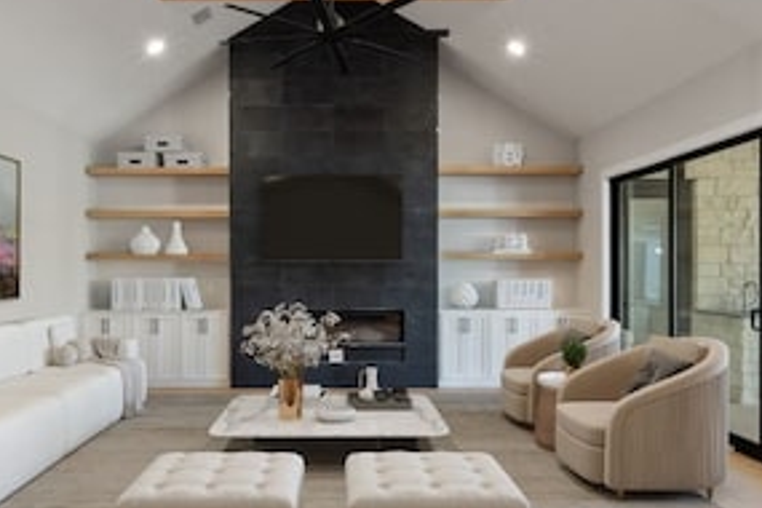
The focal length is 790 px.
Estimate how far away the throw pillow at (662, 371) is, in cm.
445.7
